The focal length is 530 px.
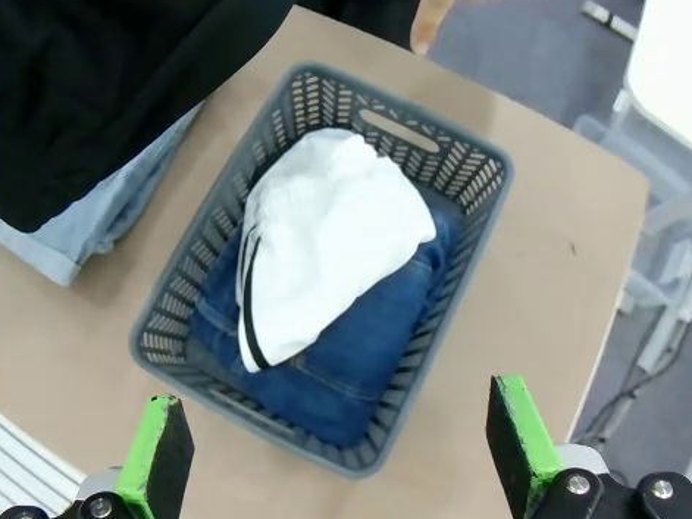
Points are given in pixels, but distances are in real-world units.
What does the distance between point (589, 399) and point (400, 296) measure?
1236mm

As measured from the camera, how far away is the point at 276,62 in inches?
23.70

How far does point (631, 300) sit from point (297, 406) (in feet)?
4.43

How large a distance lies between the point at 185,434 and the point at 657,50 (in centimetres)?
81.2

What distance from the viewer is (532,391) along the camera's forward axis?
0.53 m

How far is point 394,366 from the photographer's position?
455mm

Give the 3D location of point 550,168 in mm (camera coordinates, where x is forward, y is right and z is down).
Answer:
(586, 238, -107)

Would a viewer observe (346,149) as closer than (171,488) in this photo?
No

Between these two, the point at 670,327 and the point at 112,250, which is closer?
the point at 112,250

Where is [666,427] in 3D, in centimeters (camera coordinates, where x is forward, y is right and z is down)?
(139.4, 99.3, 52.2)

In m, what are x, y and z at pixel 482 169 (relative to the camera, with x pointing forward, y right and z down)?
(0.481, 0.127, -0.084)

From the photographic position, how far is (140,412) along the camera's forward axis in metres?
0.50

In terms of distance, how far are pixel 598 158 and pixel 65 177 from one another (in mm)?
592

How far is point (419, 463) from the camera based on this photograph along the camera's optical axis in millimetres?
505

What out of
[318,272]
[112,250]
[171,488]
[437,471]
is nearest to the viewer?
[171,488]

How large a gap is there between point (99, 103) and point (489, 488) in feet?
1.64

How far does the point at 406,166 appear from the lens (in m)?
0.55

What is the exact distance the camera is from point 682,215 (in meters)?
0.94

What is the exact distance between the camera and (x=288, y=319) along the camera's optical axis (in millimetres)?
388

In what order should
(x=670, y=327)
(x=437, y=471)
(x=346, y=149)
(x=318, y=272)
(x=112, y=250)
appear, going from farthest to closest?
(x=670, y=327) > (x=112, y=250) > (x=437, y=471) > (x=346, y=149) > (x=318, y=272)

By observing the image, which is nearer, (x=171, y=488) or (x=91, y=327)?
(x=171, y=488)

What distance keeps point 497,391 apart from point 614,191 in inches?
21.85

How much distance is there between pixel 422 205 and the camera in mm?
428
